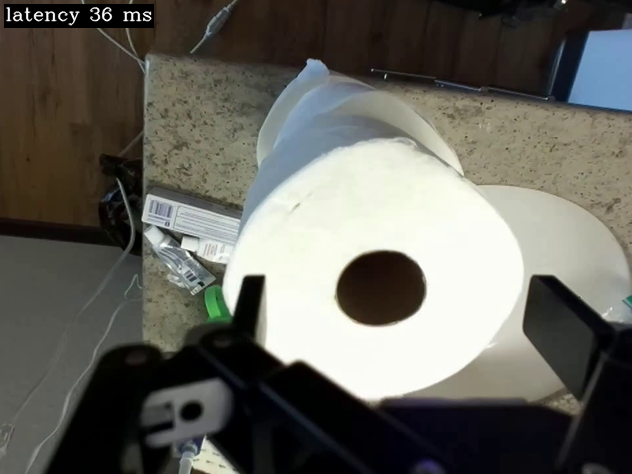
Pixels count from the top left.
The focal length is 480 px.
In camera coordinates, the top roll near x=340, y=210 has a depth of 0.210 m.
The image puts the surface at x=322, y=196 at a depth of 0.208 m.
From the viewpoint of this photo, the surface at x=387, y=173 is 0.204 m away.
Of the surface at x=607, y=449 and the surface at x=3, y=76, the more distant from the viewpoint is the surface at x=3, y=76.
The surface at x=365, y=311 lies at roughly 0.236 m from the camera.
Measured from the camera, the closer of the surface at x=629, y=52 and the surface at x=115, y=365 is the surface at x=115, y=365.
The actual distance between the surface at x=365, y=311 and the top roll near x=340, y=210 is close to 0.056 m.
